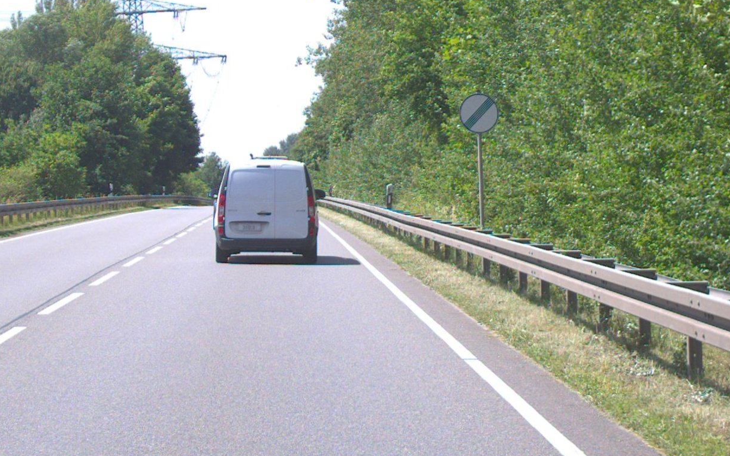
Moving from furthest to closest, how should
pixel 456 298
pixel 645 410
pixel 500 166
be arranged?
pixel 500 166 > pixel 456 298 > pixel 645 410

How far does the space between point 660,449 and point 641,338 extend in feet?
17.6

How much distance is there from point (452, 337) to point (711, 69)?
14.8 feet

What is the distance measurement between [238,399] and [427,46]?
197ft

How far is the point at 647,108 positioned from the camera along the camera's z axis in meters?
25.5

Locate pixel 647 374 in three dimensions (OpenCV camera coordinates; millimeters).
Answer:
(2067, 1062, 15139)

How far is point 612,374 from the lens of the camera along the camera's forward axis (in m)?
15.3

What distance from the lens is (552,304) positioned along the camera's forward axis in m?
22.6

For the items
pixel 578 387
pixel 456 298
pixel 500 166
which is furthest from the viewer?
pixel 500 166

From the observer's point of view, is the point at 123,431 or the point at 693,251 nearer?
the point at 123,431

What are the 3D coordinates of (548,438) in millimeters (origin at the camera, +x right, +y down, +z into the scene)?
(1057, 1204, 11902)

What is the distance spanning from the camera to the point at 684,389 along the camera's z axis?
13.9 meters

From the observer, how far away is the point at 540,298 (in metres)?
23.3

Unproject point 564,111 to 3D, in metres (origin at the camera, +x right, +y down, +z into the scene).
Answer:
(3.25, -1.89, 33.62)

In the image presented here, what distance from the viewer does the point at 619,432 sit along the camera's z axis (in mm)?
12196

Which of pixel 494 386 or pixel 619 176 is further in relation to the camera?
pixel 619 176

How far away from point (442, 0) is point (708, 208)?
49.8 metres

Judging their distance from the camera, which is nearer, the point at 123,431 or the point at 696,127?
the point at 123,431

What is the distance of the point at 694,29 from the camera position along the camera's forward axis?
2388 centimetres

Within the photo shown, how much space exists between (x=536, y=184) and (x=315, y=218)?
366 cm

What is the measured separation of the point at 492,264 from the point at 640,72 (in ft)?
14.8

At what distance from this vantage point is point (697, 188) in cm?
2187

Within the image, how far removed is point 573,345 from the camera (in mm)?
17493
